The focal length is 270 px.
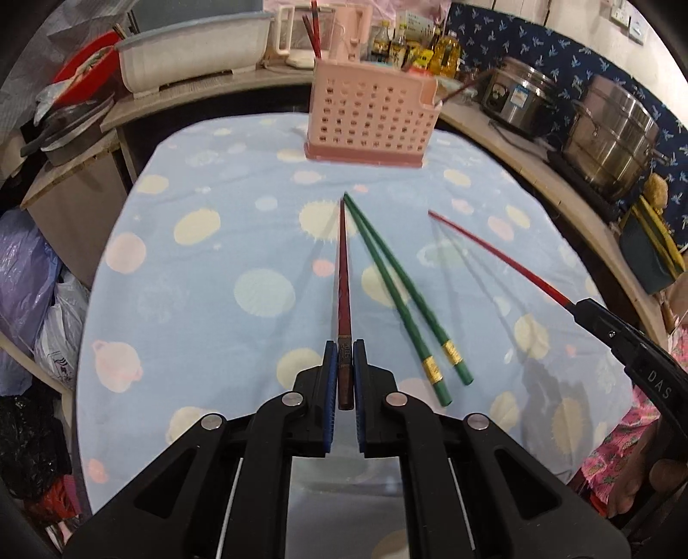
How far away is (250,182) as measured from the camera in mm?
291

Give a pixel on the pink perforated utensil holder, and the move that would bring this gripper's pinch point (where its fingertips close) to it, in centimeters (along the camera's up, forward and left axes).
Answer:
[370,116], offset (25.1, 17.4, -3.5)

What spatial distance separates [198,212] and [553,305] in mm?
428

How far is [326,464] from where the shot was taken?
13.6 cm

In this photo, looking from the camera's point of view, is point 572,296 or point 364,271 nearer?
point 364,271

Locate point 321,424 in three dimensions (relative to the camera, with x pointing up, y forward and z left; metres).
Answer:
(-0.040, 0.065, 0.006)

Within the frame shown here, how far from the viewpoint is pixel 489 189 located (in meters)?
0.389

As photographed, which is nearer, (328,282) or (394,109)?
(328,282)

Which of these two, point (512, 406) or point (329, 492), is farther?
point (512, 406)

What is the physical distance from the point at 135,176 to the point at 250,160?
42.4cm

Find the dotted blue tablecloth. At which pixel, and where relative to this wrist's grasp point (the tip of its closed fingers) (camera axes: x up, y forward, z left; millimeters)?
(215,275), offset (38, 75, 109)

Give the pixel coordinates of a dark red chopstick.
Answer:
[343,275]

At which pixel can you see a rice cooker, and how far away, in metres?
(520, 97), 0.552 metres

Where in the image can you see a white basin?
(194, 52)

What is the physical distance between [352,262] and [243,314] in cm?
10.5

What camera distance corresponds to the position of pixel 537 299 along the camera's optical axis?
0.825ft

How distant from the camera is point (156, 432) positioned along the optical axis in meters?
0.122

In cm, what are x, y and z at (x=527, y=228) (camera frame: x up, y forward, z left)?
(8.1, 34.3, -29.0)

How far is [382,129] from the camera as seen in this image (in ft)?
1.049

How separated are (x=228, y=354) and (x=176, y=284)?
8.2 centimetres

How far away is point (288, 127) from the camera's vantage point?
0.408m

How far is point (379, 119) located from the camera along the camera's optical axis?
1.010 feet
